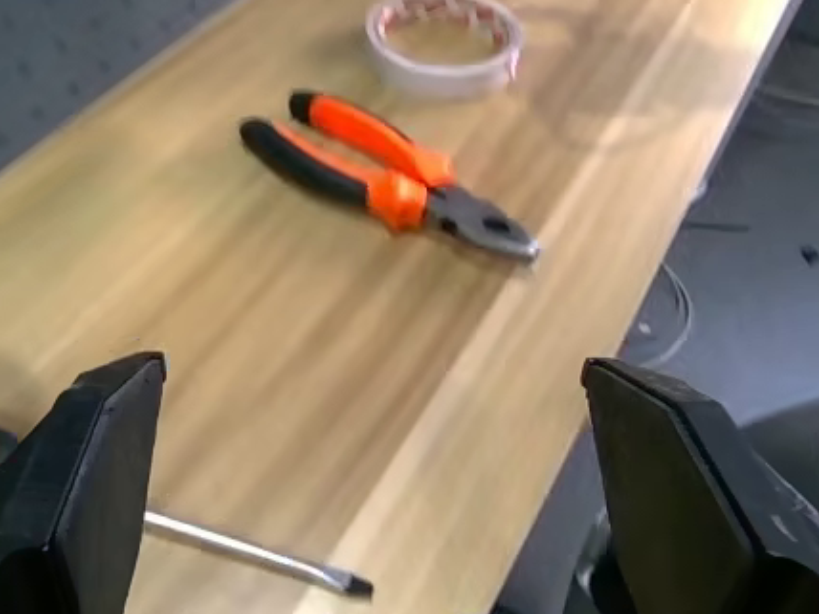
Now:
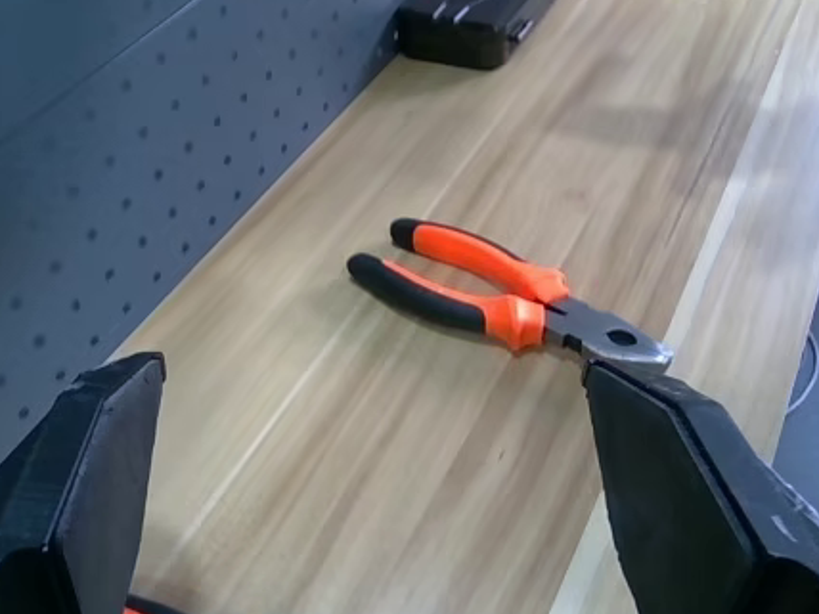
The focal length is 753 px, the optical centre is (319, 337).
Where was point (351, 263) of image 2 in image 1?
[244, 127]
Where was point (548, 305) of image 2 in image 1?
[431, 188]
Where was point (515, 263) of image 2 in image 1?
[406, 144]
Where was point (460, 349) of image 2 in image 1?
[339, 222]
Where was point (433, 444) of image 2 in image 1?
[299, 308]
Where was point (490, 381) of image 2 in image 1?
[364, 256]
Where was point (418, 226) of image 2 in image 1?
[316, 99]
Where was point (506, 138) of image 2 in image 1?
[419, 32]
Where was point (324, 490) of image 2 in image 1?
[184, 340]
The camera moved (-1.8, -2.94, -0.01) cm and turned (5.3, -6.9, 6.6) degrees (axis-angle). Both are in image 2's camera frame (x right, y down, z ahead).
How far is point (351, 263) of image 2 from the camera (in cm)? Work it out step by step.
Match in image 1: (244, 127)
Lens distortion: small
Corrected for the turn = (244, 127) rotated by (-5.3, 6.9, -6.6) degrees = (316, 206)
Parallax in y = 206 - 263 = -57 px
Pixels from centre = 206 - 337 = -131 px
Depth = (focal length × move down - pixels from centre × move ahead) / parallax = (753 × (-2.94) - (-131) × (-0.01)) / (-57) = (-2213.82 - 1.31) / (-57) = -2215.13 / (-57) = 38.9 cm
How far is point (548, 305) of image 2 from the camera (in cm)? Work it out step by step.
Match in image 1: (431, 188)
Lens distortion: small
Corrected for the turn = (431, 188) rotated by (-5.3, 6.9, -6.6) degrees = (509, 239)
Parallax in y = 239 - 305 = -66 px
Pixels from centre = 239 - 337 = -98 px
Depth = (focal length × move down - pixels from centre × move ahead) / parallax = (753 × (-2.94) - (-98) × (-0.01)) / (-66) = (-2213.82 - 0.98) / (-66) = -2214.8 / (-66) = 33.6 cm
